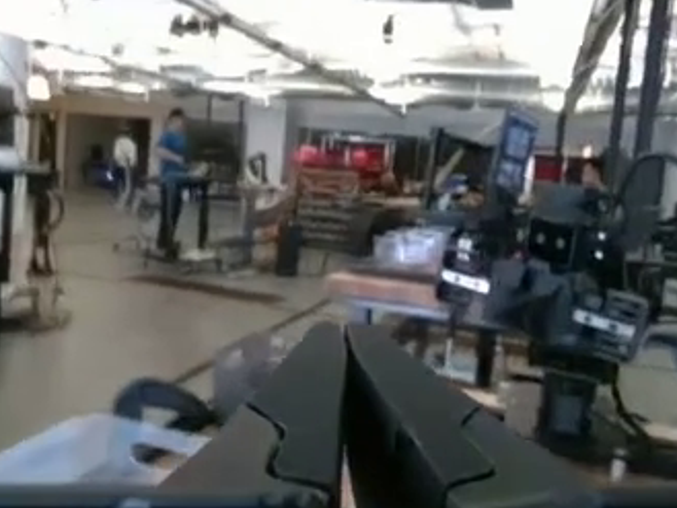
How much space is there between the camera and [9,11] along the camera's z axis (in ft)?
16.382

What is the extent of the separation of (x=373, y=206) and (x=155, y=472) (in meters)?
5.029

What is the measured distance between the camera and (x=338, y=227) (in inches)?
220.70

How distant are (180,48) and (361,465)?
18.852 feet

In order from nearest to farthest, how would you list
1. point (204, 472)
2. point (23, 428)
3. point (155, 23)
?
1. point (204, 472)
2. point (23, 428)
3. point (155, 23)

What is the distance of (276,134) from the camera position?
18.549 ft

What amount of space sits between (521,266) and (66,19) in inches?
213.69

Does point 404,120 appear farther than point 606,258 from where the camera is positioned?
Yes

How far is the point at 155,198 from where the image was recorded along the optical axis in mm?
5599

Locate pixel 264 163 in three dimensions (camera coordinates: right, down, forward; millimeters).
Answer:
(-641, -774, 5650)

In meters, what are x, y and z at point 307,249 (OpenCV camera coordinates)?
(-0.280, -0.039, 5.820)

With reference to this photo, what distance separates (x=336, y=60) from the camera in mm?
5417

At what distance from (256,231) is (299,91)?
48.75 inches

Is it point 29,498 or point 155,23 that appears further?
point 155,23

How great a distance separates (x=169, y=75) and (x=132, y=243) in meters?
1.480

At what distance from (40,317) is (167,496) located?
14.824ft

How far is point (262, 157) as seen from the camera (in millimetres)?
5644

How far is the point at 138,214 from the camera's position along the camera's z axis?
568.1 cm

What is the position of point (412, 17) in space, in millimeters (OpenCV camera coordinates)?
(578, -1880, 5301)

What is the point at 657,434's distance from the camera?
76.1cm

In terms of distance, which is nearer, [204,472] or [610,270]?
[204,472]

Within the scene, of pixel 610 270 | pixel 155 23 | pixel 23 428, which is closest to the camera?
pixel 610 270

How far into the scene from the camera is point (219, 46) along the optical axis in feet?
17.760
